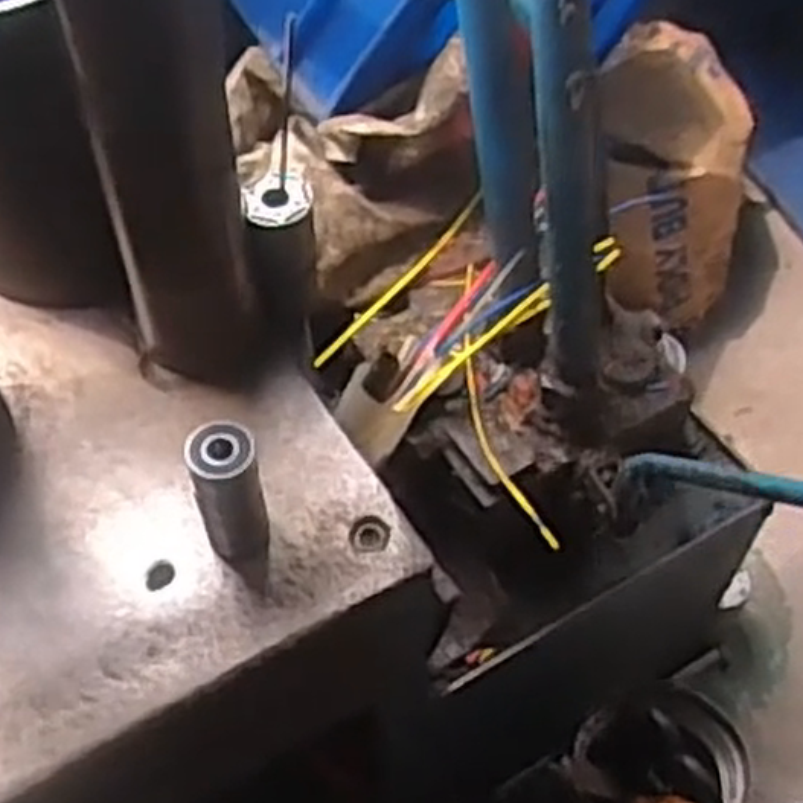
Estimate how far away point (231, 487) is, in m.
0.528
